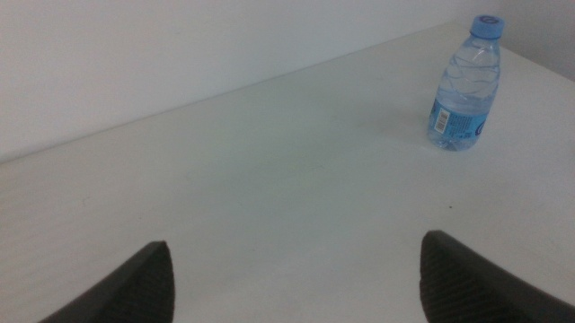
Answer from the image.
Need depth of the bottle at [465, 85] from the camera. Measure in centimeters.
46.5 cm, roughly.

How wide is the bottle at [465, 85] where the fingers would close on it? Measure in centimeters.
The bottle at [465, 85]: about 6.4 cm.

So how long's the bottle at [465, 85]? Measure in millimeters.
It measures roughly 165 mm.

